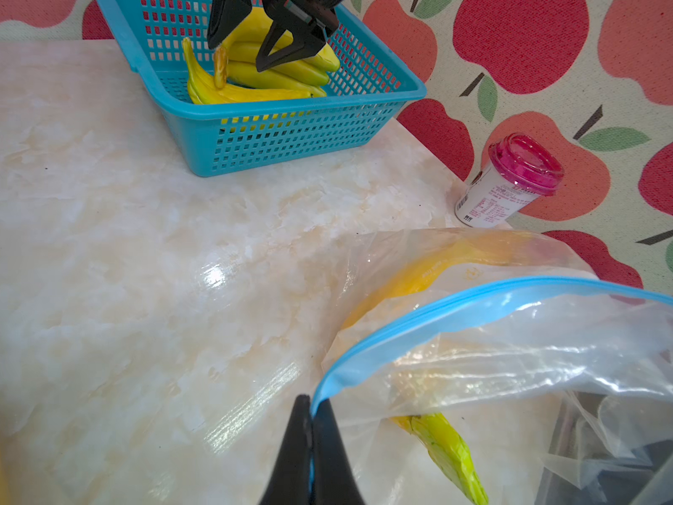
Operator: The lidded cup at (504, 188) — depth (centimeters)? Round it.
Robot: 39
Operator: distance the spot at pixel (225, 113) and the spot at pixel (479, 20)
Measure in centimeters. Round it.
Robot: 47
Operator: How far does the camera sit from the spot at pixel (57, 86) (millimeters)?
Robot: 297
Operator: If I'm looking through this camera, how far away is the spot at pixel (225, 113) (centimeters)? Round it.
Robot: 22
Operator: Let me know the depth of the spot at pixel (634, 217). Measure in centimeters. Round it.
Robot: 45
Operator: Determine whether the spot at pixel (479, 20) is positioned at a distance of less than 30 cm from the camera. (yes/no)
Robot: no
